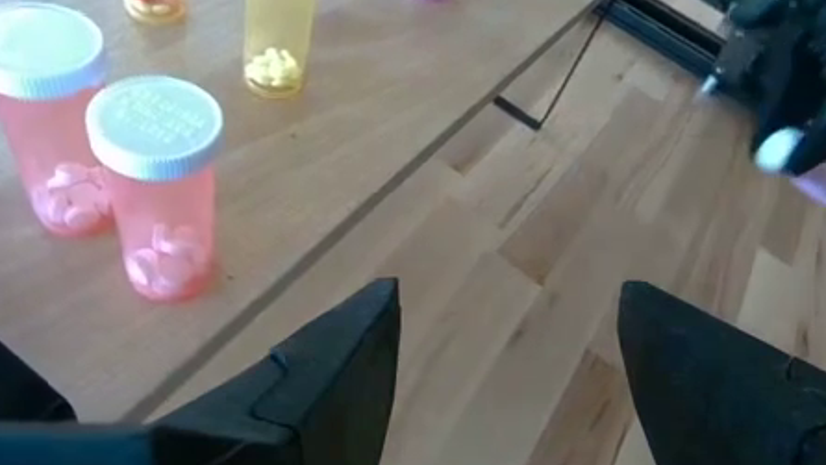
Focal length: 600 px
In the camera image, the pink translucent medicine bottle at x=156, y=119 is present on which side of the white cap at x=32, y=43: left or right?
right
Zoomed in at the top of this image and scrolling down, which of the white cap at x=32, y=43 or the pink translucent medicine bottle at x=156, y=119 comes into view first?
the white cap
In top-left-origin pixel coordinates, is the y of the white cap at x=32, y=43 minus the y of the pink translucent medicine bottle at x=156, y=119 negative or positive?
negative
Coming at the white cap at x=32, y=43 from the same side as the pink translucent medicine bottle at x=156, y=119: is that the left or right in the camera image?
right
